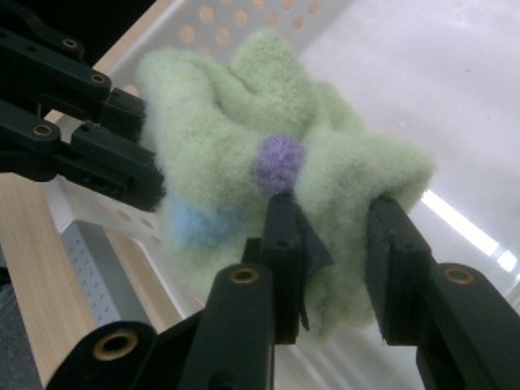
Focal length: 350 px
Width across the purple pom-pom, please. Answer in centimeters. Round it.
1 cm
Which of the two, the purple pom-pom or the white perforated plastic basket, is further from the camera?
the white perforated plastic basket
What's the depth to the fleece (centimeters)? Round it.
9 cm
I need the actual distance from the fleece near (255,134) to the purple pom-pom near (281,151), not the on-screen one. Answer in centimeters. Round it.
1 cm
